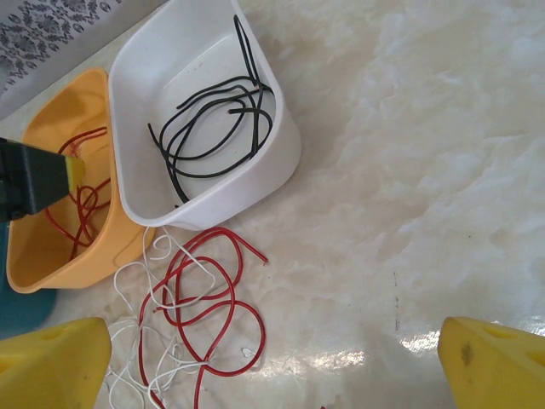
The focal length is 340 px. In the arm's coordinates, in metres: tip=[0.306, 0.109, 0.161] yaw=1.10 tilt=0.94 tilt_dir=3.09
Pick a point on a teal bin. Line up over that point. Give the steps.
Teal bin: at (23, 311)
Going straight down, the gripper lands at: (386, 338)
Error right in the image ≈ -0.361 m
Error up in the image ≈ 0.028 m
Image right, in the arm's axes = (cos(yaw), sin(yaw)) = (cos(1.10), sin(1.10)) = (0.454, 0.891)
Image up, in the arm's axes = (-sin(yaw), cos(yaw)) = (-0.891, 0.454)
Move = error right × image right + error up × image up = -0.361 × (0.454, 0.891) + 0.028 × (-0.891, 0.454) = (-0.189, -0.309) m
Goal = tip + move = (0.306, 0.109) + (-0.189, -0.309) = (0.117, -0.200) m
Distance to move = √((-0.189)² + (-0.309)²) = 0.362 m
Already lined up (within 0.02 m)? 0.362 ≥ 0.02, so no
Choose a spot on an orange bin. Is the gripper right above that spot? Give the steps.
Orange bin: at (38, 249)
Going straight down, the gripper lands at: (386, 338)
Error right in the image ≈ -0.354 m
Error up in the image ≈ 0.095 m
Image right, in the arm's axes = (cos(yaw), sin(yaw)) = (cos(1.10), sin(1.10)) = (0.454, 0.891)
Image up, in the arm's axes = (-sin(yaw), cos(yaw)) = (-0.891, 0.454)
Move = error right × image right + error up × image up = -0.354 × (0.454, 0.891) + 0.095 × (-0.891, 0.454) = (-0.245, -0.272) m
Goal = tip + move = (0.306, 0.109) + (-0.245, -0.272) = (0.061, -0.163) m
Distance to move = √((-0.245)² + (-0.272)²) = 0.366 m
Lined up (within 0.02 m)? 0.366 ≥ 0.02, so no
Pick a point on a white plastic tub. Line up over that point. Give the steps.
White plastic tub: at (184, 51)
Going straight down, the gripper lands at: (386, 338)
Error right in the image ≈ -0.183 m
Error up in the image ≈ 0.314 m
Image right, in the arm's axes = (cos(yaw), sin(yaw)) = (cos(1.10), sin(1.10)) = (0.454, 0.891)
Image up, in the arm's axes = (-sin(yaw), cos(yaw)) = (-0.891, 0.454)
Move = error right × image right + error up × image up = -0.183 × (0.454, 0.891) + 0.314 × (-0.891, 0.454) = (-0.363, -0.020) m
Goal = tip + move = (0.306, 0.109) + (-0.363, -0.020) = (-0.057, 0.089) m
Distance to move = √((-0.363)² + (-0.020)²) = 0.364 m
Already lined up (within 0.02 m)? 0.364 ≥ 0.02, so no
